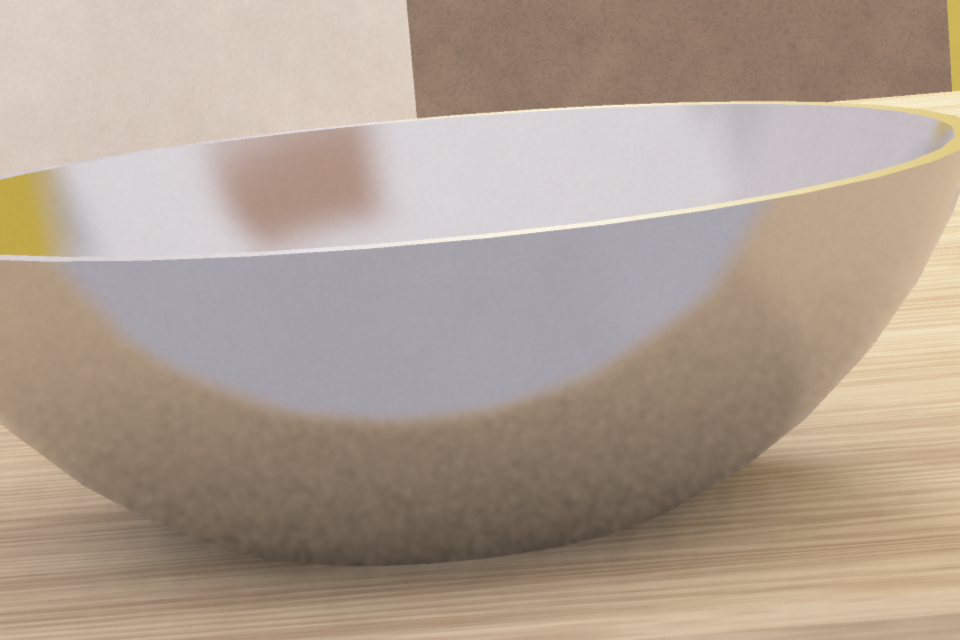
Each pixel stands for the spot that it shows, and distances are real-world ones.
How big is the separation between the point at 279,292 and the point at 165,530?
0.264ft

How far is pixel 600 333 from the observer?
0.292 m

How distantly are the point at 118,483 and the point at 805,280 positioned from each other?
0.281 feet

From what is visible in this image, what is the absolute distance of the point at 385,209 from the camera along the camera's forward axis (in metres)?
0.418

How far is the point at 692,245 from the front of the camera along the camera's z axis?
0.291 metres

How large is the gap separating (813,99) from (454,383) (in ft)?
9.809

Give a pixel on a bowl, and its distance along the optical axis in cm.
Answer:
(461, 334), 28.8 cm

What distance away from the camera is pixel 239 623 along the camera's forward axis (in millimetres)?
309

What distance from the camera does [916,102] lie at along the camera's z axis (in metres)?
0.826

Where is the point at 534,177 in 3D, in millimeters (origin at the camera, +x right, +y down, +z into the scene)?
(8, -22, 417)

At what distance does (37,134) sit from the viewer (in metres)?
0.543

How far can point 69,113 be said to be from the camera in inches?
21.52

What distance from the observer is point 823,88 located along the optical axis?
324.0 centimetres

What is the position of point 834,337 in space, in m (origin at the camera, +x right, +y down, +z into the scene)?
(0.042, 0.002, 0.317)

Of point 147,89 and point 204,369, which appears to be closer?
point 204,369

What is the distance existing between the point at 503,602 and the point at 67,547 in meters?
0.072

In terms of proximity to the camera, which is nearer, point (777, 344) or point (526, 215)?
point (777, 344)

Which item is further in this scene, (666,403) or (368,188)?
(368,188)
